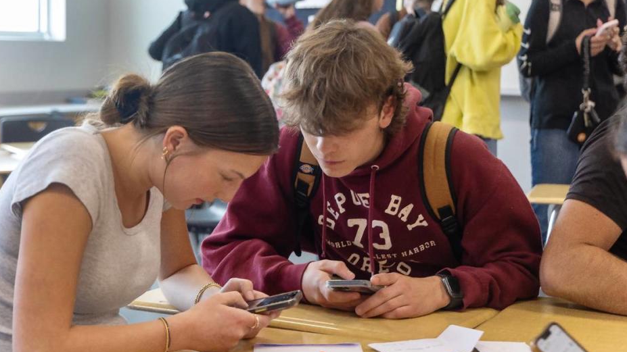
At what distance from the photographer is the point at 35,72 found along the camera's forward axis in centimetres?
701

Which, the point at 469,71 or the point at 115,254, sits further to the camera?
the point at 469,71

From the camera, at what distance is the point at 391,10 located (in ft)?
19.8

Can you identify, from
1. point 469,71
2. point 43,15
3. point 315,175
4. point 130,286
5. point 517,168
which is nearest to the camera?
point 130,286

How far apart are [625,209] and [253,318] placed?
2.83ft

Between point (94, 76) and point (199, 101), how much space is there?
6377mm

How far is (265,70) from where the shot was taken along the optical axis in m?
4.95

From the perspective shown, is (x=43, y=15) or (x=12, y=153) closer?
(x=12, y=153)

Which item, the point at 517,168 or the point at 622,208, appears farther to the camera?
the point at 517,168

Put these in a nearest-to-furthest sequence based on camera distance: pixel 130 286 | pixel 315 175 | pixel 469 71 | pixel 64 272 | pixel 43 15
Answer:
pixel 64 272, pixel 130 286, pixel 315 175, pixel 469 71, pixel 43 15

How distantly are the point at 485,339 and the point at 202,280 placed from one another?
2.10ft

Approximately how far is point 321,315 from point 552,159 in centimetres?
251

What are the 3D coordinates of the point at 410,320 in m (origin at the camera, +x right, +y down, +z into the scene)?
(0.20, 0.30, 1.71)

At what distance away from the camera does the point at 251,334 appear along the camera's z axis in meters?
1.60

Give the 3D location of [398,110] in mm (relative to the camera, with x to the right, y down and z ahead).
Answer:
(195, -150, 1850)

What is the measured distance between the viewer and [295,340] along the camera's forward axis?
160 centimetres

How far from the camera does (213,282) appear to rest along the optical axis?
1.84 m

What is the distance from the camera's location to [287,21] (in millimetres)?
6026

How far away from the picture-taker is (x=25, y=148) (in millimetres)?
4162

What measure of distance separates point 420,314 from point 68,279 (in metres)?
0.75

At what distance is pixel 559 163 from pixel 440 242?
2192 millimetres

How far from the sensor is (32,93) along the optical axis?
699 centimetres

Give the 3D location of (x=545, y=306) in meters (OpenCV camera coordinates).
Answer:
(0.53, 0.30, 1.85)
